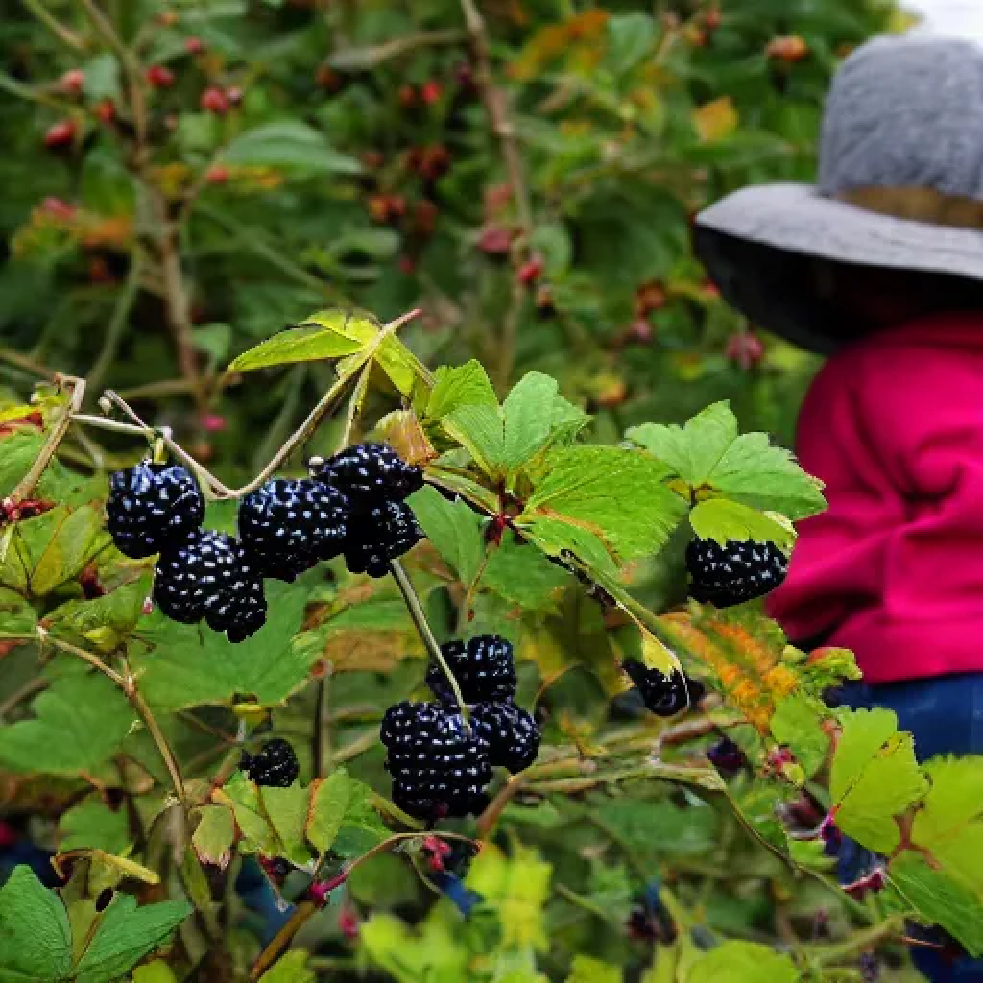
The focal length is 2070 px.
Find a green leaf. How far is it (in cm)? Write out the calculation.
Position in the image: (732, 463)
Endpoints: (636, 427), (824, 502)
Span in the image = sqrt((824 - 636)^2 + (502 - 427)^2) = 202 px
True span: about 4.4 cm
Depth = focal length * true span / span in the image = 2070 * 4.4 / 202 = 45.1 cm
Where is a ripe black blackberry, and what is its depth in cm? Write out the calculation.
Position in the image: (434, 761)
Endpoints: (398, 703), (467, 813)
Span in the image = sqrt((467 - 398)^2 + (813 - 703)^2) = 130 px
True span: about 2.7 cm
Depth = focal length * true span / span in the image = 2070 * 2.7 / 130 = 43.0 cm
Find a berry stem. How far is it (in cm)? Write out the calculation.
Position in the image: (427, 632)
Endpoints: (392, 561), (469, 728)
Span in the image = sqrt((469 - 392)^2 + (728 - 561)^2) = 184 px
True span: about 3.7 cm
Depth = focal length * true span / span in the image = 2070 * 3.7 / 184 = 41.6 cm
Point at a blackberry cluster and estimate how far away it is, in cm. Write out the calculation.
Position in the image: (446, 740)
Endpoints: (411, 815), (509, 646)
Span in the image = sqrt((509 - 411)^2 + (815 - 646)^2) = 195 px
True span: about 4.0 cm
Depth = focal length * true span / span in the image = 2070 * 4.0 / 195 = 42.5 cm
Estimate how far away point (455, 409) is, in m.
0.410
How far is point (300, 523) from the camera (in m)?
0.394
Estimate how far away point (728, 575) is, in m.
0.455
